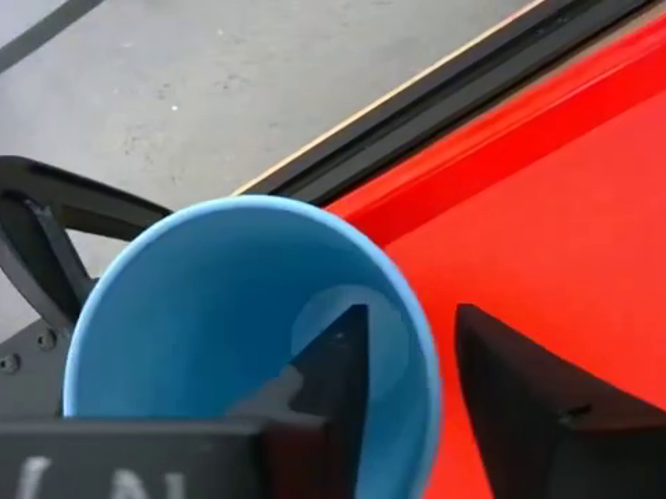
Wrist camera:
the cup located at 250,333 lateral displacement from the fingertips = 4.9 centimetres to the left
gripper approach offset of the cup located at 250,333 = 2.9 centimetres
